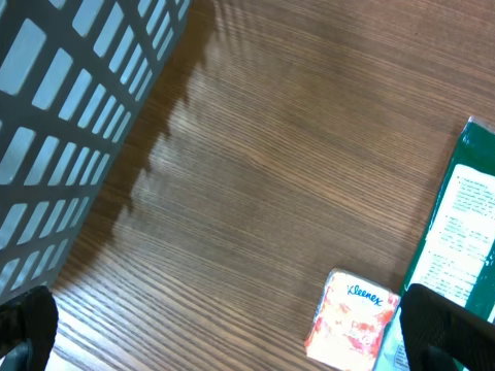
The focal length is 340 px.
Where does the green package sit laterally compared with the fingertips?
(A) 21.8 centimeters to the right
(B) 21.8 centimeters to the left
A
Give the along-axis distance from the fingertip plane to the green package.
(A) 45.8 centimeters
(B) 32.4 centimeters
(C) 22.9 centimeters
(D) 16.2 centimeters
D
